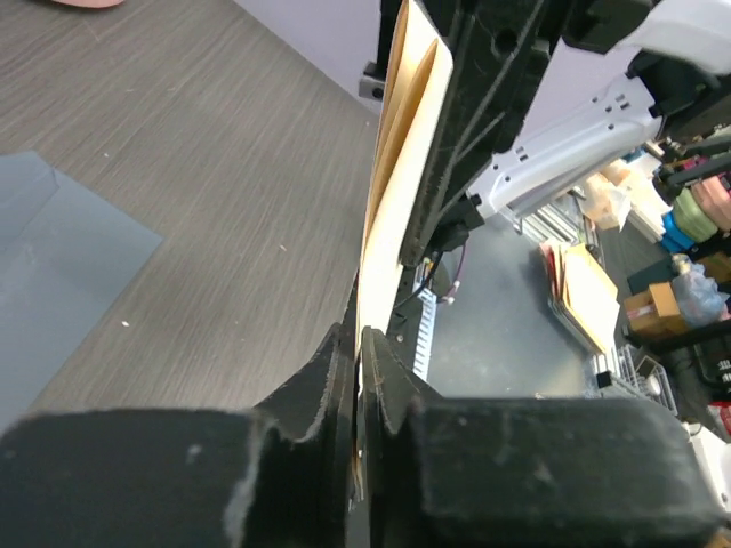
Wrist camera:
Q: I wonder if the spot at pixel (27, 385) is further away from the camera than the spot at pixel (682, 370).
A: No.
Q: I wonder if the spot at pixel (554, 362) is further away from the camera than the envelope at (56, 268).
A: Yes.
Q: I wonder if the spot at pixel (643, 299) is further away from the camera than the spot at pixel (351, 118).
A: Yes.
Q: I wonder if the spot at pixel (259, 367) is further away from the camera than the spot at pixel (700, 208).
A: No.
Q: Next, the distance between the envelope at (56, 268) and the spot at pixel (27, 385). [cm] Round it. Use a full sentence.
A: The direct distance between the envelope at (56, 268) and the spot at pixel (27, 385) works out to 9 cm.
